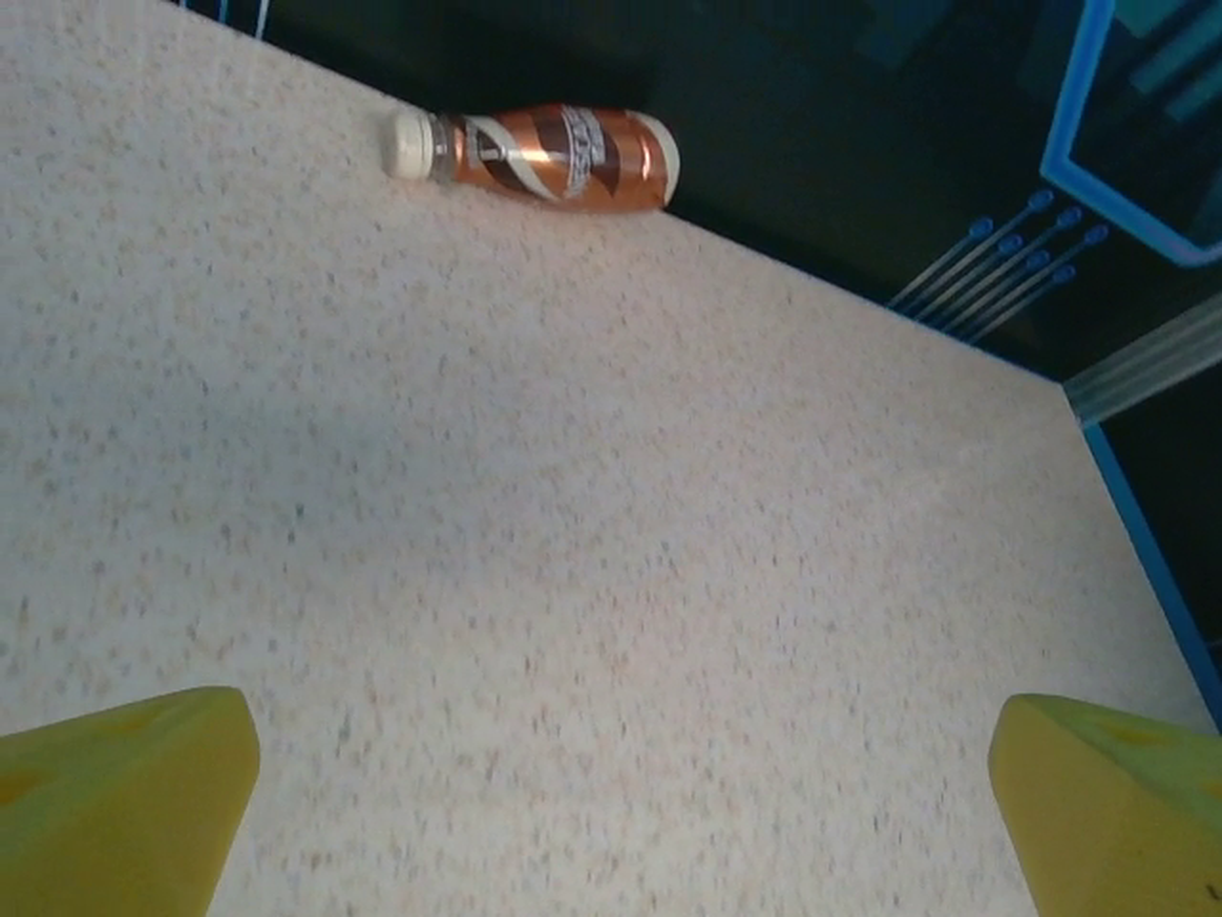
Q: one word, left or right: which side of the white cap located at (409, 132) is the bottle on in the picture?
A: Right.
Q: is a 0.02 m opening between the fingers too small for the bottle? (yes/no)
A: Yes.
